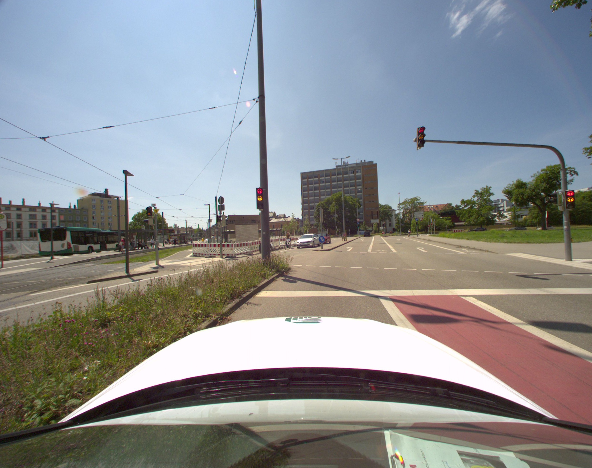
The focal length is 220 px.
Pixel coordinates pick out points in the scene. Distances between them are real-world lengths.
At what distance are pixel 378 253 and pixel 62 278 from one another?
56.1 feet

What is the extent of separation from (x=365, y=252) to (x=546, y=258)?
9306mm

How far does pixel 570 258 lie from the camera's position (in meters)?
10.1

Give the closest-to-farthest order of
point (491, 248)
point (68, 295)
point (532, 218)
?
point (68, 295)
point (491, 248)
point (532, 218)

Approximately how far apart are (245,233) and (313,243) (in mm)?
8593

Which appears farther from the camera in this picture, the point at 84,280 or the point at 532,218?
the point at 532,218

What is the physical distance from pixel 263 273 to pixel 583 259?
47.4 ft

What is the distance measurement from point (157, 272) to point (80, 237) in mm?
23598

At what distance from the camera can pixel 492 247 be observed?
55.6 feet

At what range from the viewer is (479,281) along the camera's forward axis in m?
6.68

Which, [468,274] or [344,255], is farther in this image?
[344,255]

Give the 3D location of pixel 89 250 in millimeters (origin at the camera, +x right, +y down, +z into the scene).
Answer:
(-25175, 2114, 26442)

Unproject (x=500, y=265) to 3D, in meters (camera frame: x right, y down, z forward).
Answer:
(8.48, 1.38, 9.36)

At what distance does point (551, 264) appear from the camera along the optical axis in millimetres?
9358

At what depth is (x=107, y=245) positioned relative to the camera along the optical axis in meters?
29.9

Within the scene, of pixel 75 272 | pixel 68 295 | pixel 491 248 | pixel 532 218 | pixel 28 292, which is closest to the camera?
pixel 68 295

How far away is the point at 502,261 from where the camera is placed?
1061 cm

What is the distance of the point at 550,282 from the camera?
627 centimetres

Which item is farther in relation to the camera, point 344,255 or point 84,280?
point 344,255

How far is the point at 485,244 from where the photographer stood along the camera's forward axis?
19.3 metres

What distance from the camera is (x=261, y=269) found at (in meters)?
7.46

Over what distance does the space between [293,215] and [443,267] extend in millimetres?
38704

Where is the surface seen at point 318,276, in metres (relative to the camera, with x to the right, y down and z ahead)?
(0.66, 1.53, 7.88)
